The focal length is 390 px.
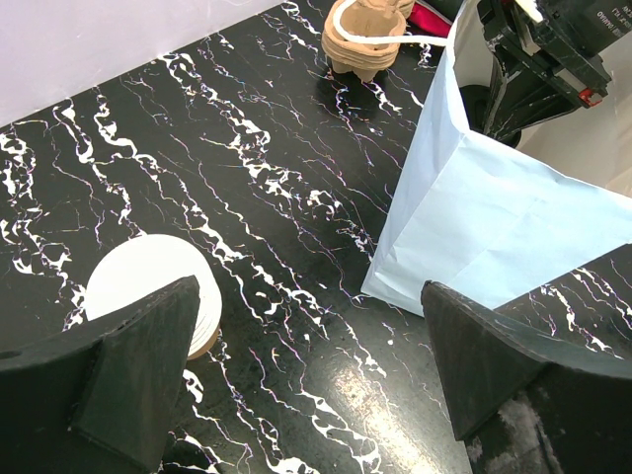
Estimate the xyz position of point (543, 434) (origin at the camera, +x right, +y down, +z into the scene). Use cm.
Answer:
(4.3, 3.7, 7.2)

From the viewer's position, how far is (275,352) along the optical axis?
1.314 ft

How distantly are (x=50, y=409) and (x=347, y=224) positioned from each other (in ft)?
1.364

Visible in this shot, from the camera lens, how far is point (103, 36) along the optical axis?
18.91 inches

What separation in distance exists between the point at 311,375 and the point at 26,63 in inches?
19.06

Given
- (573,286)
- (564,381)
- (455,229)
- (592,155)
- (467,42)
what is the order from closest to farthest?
(564,381), (455,229), (592,155), (467,42), (573,286)

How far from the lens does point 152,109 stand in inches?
20.25

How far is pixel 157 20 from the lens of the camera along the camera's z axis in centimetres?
51.2

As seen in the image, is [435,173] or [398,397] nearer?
[435,173]

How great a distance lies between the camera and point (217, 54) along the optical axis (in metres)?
0.567

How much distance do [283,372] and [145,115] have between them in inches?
14.88

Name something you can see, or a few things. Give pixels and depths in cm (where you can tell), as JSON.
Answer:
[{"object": "brown moulded-pulp cup carrier", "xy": [360, 43], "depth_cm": 50.8}, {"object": "white handle", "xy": [424, 39]}]

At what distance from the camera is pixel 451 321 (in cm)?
12.0

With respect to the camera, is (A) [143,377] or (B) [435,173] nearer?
(A) [143,377]

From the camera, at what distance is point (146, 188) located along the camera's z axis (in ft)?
1.526

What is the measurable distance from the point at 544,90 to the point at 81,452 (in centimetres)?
34.7

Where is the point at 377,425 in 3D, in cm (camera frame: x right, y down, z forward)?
(6.0, 18.4, 38.1)

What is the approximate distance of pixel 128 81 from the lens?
0.530 metres
